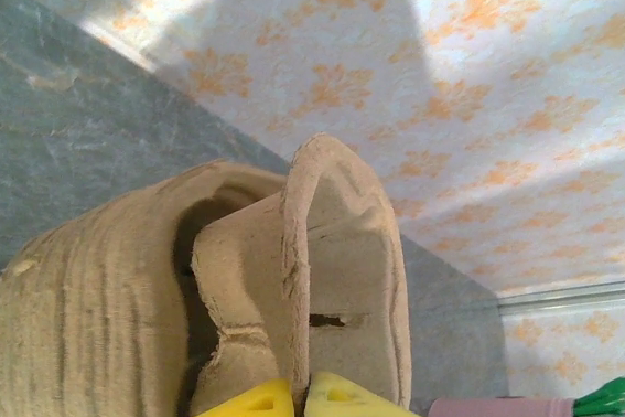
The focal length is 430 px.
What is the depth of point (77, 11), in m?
0.28
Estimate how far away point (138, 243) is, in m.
0.11
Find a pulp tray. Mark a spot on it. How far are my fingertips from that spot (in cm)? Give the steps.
Where the fingertips would meet: at (306, 398), depth ≈ 9.4 cm
Pulp tray: at (329, 226), depth ≈ 12.9 cm
Forward = object depth - fingertip depth = 12.9 - 9.4 = 3.5 cm
Right of the fingertips ≈ 0.7 cm
Down from the fingertips ≈ -3.8 cm
Distance = √(forward² + right² + down²) = √(3.5² + 0.7² + (-3.8)²) = 5.2 cm
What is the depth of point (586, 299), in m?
0.79
